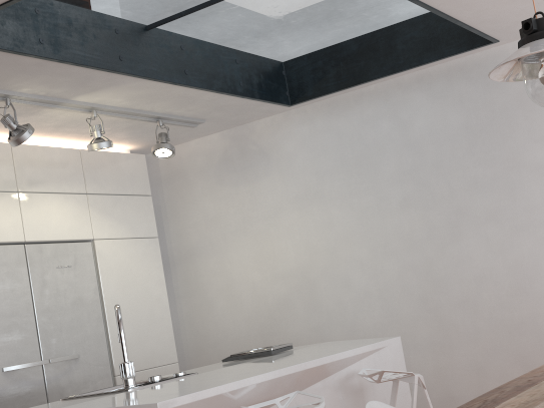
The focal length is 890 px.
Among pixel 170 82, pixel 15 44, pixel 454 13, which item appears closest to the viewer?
pixel 15 44

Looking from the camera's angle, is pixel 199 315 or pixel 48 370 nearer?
pixel 48 370

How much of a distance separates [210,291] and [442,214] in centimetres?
193

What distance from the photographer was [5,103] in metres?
4.80

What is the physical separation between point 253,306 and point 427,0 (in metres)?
2.83

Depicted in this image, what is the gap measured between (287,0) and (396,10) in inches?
31.7

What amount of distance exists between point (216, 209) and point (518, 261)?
2.32m

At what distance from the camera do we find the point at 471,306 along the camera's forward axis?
5.46 meters

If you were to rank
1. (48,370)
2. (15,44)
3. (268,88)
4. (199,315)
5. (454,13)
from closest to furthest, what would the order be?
(15,44)
(454,13)
(48,370)
(268,88)
(199,315)

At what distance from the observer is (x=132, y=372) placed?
162 inches

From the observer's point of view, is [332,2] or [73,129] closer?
[332,2]

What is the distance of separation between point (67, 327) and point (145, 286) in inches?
30.6

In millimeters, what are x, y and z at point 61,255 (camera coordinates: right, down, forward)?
(-1332, 328, 5793)

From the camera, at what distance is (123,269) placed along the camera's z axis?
6199 mm

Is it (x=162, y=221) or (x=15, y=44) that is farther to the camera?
(x=162, y=221)

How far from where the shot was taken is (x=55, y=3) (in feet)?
14.6

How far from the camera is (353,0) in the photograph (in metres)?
5.09

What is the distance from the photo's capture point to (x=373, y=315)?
230 inches

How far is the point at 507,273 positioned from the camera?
5332 mm

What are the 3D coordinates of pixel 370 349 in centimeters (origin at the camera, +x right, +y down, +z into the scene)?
(54, 80, 487)

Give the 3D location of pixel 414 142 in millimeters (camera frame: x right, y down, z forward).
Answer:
(918, -395, 5694)

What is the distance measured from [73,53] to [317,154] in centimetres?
210

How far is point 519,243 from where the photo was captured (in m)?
5.29
